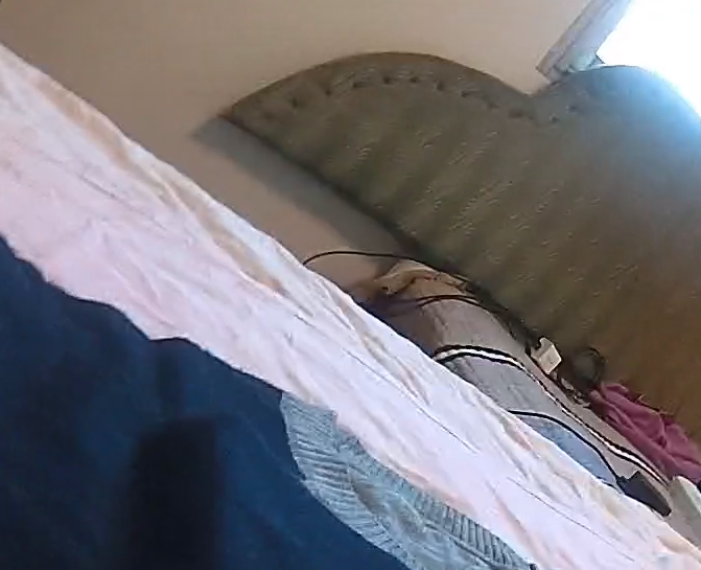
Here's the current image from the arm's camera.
(1) Estimate how far the point at column 410, row 158 lies from the padded headboard seen at column 648, row 230 in the physical scene. Report lengths in m. A rough figure will do.
Solution: 0.5
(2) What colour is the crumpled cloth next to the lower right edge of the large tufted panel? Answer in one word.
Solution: Pink
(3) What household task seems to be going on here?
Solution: Handling laundry or clothes
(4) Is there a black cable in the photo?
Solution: Yes, there is.
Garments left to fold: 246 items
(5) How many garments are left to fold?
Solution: There are 246 items left to fold.
